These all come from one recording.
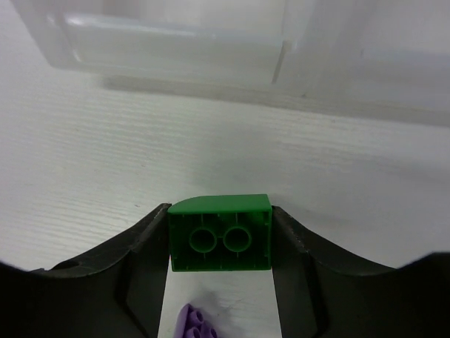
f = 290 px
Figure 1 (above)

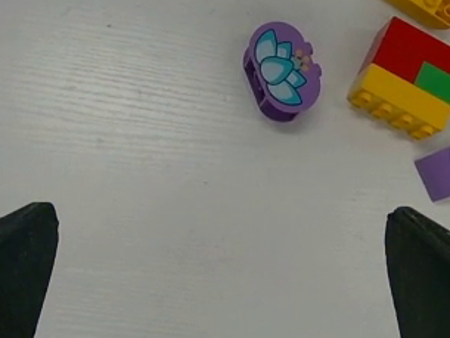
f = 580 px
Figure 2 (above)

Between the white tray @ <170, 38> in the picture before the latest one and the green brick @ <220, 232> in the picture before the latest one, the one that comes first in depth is the white tray.
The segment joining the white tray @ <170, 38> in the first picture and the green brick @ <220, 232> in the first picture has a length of 9 centimetres.
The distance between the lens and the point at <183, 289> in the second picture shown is 38 centimetres.
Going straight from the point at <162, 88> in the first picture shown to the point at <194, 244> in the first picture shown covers 9 centimetres.
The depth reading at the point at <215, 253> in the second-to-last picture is 15 centimetres.
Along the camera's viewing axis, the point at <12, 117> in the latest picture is 38 centimetres out.
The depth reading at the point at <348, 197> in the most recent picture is 40 centimetres.
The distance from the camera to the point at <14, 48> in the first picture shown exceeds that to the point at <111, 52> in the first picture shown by 4 centimetres.
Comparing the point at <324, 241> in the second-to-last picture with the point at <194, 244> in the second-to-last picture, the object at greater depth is the point at <194, 244> in the second-to-last picture.
